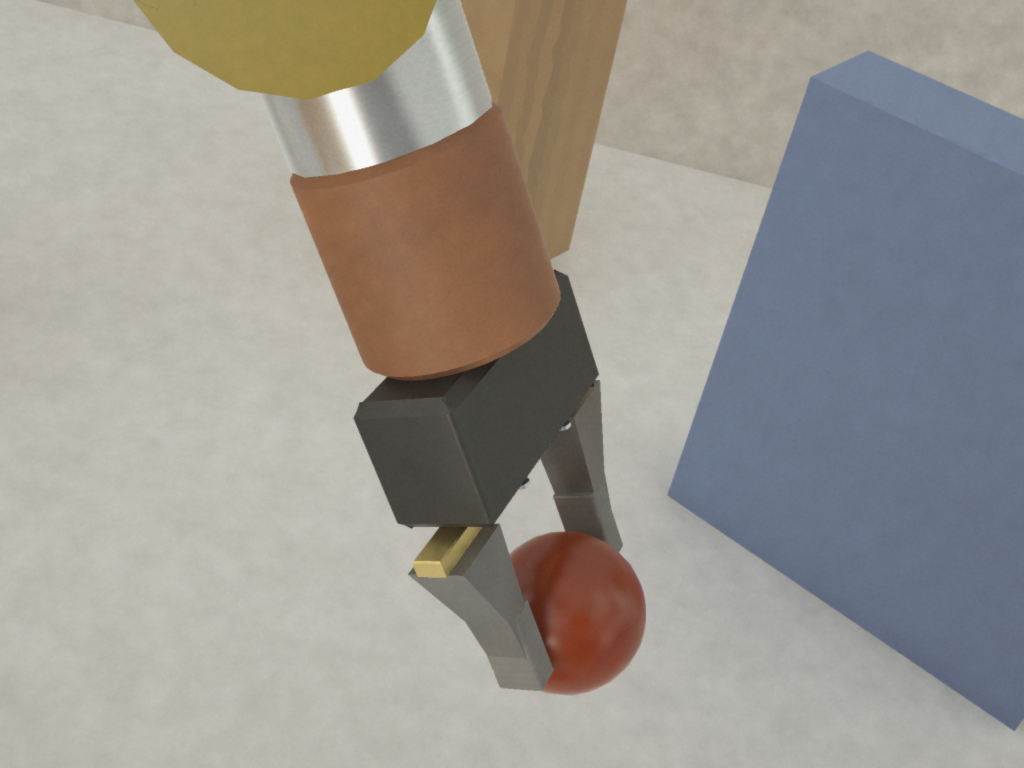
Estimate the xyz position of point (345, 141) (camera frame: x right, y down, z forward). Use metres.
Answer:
(-0.044, -0.065, 0.325)

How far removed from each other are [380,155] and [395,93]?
0.02 m

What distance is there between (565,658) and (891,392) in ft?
5.66

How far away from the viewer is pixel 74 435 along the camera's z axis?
229.9cm

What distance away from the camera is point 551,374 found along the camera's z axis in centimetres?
39.2

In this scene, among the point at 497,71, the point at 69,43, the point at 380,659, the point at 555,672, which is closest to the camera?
the point at 555,672

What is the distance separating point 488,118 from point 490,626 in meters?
0.16

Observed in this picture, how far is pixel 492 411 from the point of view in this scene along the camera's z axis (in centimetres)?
35.9

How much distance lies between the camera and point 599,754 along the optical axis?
6.370 ft

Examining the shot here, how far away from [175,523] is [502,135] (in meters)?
1.95

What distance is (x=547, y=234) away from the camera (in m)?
2.98

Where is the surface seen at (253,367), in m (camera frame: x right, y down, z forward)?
(-0.540, -0.034, 2.543)

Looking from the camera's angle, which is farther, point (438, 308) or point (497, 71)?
point (497, 71)

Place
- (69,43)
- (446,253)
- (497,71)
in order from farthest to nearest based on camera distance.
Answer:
(69,43)
(497,71)
(446,253)

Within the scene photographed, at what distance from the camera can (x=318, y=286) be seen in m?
2.81

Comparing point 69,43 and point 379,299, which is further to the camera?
point 69,43

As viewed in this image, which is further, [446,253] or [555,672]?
[555,672]

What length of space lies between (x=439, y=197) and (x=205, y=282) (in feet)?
8.24

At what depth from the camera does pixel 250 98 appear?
346.5 centimetres

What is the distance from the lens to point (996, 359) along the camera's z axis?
6.135 feet

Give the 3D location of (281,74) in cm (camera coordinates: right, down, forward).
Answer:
(-5.9, -7.9, 31.2)

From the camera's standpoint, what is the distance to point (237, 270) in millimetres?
2803

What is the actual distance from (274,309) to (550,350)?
7.827 ft
